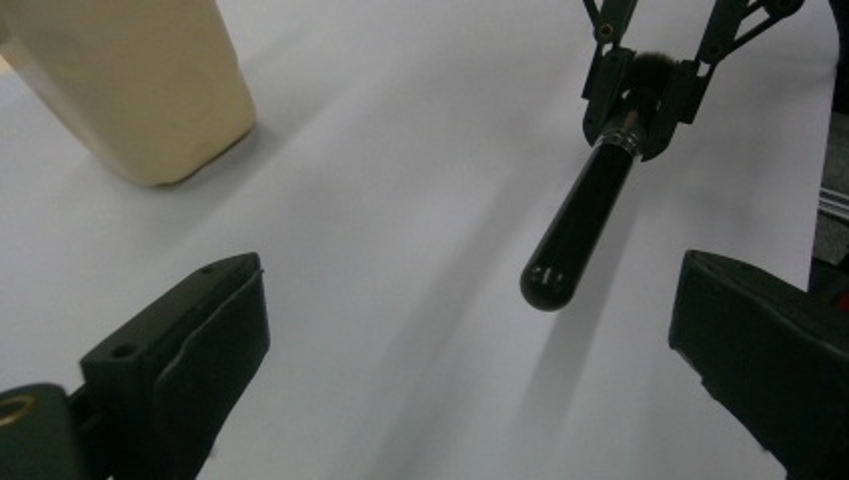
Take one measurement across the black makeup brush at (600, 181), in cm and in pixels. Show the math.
Actual size ≈ 1.5 cm
Endpoints: (582, 172), (619, 190)
Apparent size = sqrt((619 - 582)^2 + (190 - 172)^2) = 41 px
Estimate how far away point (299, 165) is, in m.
0.252
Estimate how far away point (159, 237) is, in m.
0.222
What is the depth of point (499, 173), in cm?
24.8
